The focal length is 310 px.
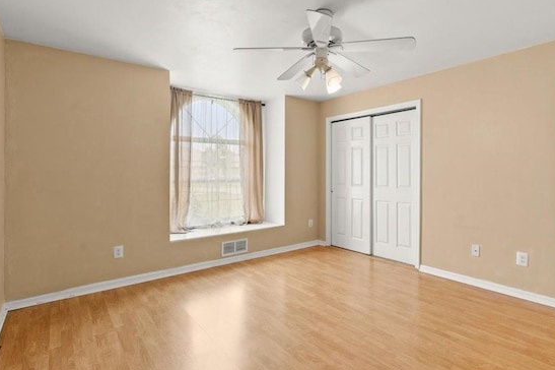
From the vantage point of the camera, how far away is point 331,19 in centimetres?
218

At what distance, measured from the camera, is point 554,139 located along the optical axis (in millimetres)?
2744

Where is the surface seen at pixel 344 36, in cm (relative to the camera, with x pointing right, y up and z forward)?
(59, 131, 266)

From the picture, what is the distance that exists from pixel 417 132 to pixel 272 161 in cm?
231

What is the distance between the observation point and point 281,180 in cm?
499

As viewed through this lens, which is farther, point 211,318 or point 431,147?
point 431,147

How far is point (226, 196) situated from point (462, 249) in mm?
3254

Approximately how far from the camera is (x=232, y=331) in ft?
8.05

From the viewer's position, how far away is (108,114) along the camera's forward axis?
11.0 ft

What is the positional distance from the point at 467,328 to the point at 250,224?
3266 mm

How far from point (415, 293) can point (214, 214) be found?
2920 millimetres

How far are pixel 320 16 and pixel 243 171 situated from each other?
128 inches

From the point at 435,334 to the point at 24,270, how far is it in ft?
11.8

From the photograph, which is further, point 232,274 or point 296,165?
point 296,165

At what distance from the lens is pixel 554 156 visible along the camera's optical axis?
9.01 feet

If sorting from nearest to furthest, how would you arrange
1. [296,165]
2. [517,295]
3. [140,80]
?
[517,295] → [140,80] → [296,165]

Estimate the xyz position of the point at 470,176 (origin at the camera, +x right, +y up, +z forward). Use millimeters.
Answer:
(2143, 99, 3353)

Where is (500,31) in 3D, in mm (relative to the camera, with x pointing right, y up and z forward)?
(1920, 1322, 2541)

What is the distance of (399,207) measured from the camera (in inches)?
166

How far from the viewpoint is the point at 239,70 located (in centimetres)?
364

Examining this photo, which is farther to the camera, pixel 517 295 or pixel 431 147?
pixel 431 147

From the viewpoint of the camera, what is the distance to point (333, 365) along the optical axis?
6.56 ft

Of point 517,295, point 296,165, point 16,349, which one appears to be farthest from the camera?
point 296,165
